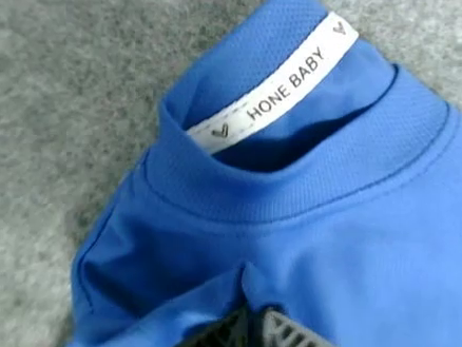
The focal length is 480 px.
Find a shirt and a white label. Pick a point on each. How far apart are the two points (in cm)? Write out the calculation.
Shirt: pixel (357, 241), depth ≈ 15.2 cm
White label: pixel (272, 87), depth ≈ 13.9 cm
Gap in the image plane ≈ 5.2 cm
Depth gap = 15.2 - 13.9 = 1.3 cm
Total distance = √(gap in the image plane² + depth gap²) = √(5.2² + 1.3²) = 5.4 cm
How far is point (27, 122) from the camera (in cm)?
14.8
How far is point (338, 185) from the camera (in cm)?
14.7
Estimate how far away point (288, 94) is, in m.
0.14
